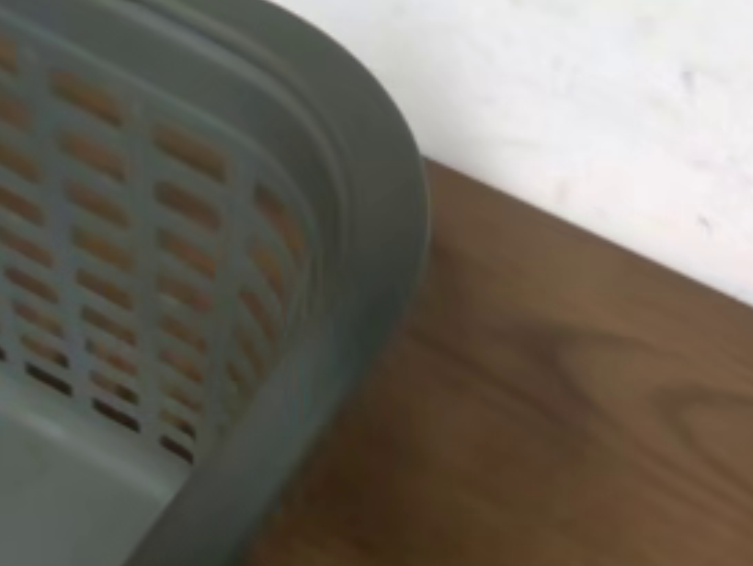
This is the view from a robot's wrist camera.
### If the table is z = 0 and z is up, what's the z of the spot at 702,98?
124 mm

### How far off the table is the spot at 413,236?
276 mm

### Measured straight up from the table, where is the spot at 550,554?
0 mm

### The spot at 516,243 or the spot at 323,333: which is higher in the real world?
the spot at 323,333

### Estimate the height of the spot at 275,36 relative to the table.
273 mm

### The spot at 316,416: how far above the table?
277 mm

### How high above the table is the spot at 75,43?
249 mm

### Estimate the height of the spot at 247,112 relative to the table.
257 mm

